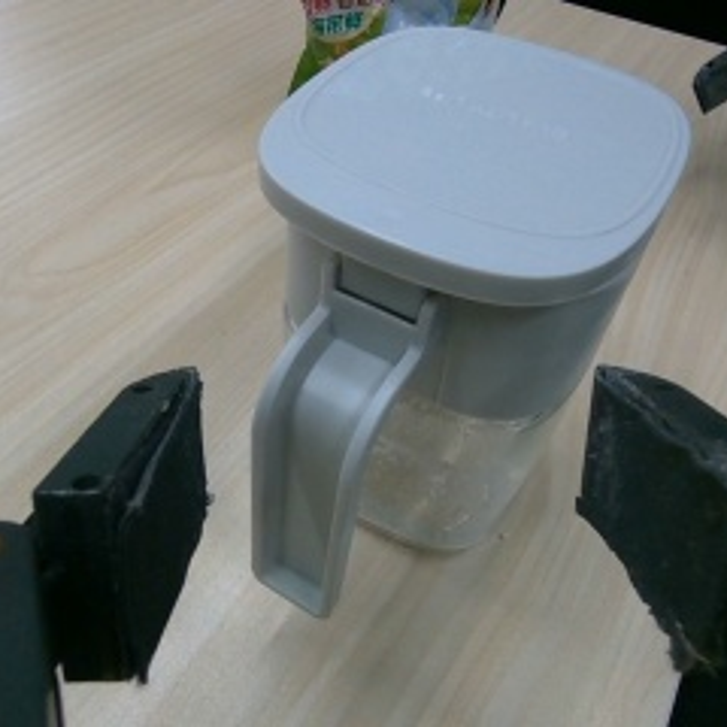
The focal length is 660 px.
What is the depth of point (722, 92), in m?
0.329
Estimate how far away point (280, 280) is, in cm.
26.4
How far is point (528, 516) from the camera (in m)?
0.202
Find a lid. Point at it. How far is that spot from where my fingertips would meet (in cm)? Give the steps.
Where the fingertips would meet: pixel (401, 407), depth ≈ 11.4 cm
Lid: pixel (471, 159), depth ≈ 12.4 cm
Forward = object depth - fingertip depth = 12.4 - 11.4 = 1.0 cm
Right of the fingertips ≈ 1.4 cm
Down from the fingertips ≈ -4.6 cm
Distance = √(forward² + right² + down²) = √(1.0² + 1.4² + (-4.6)²) = 4.9 cm
